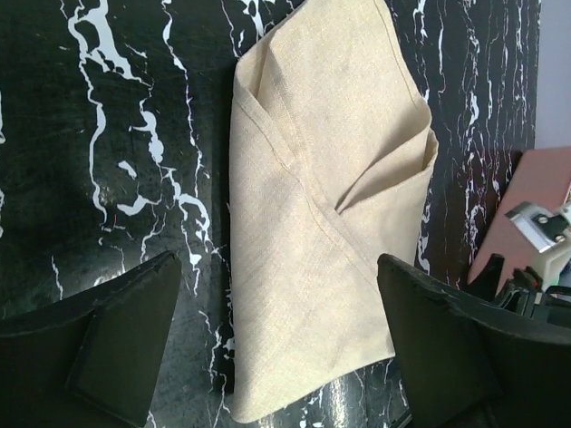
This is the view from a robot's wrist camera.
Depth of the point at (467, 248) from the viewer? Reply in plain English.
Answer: I'd estimate 48.9 centimetres.
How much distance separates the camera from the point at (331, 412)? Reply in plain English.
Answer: I'd estimate 32.8 centimetres.
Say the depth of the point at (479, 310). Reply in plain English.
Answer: It's 8.8 centimetres away.
